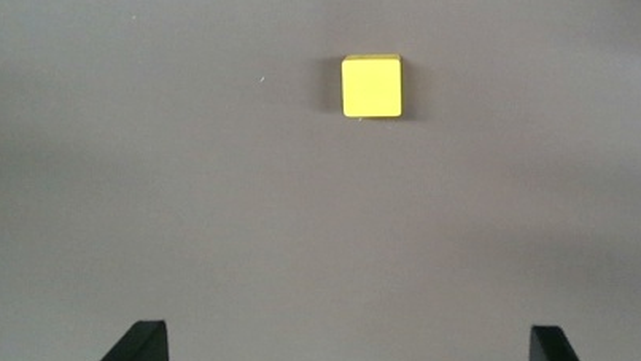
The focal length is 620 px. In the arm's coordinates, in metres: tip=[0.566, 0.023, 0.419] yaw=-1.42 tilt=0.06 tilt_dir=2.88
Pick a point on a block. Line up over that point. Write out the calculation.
Block: pixel (374, 85)
Going straight down, the gripper lands at: (388, 115)
Error right in the image ≈ -0.011 m
Error up in the image ≈ 0.026 m
Image right, in the arm's axes = (cos(yaw), sin(yaw)) = (cos(-1.42), sin(-1.42)) = (0.150, -0.989)
Image up, in the arm's axes = (-sin(yaw), cos(yaw)) = (0.989, 0.150)
Move = error right × image right + error up × image up = -0.011 × (0.150, -0.989) + 0.026 × (0.989, 0.150) = (0.024, 0.015) m
New position = tip + move = (0.566, 0.023) + (0.024, 0.015) = (0.590, 0.038) m
Distance to move = √(0.024² + 0.015²) = 0.028 m
Lined up before the move (within 0.02 m)? 0.028 ≥ 0.02, so no
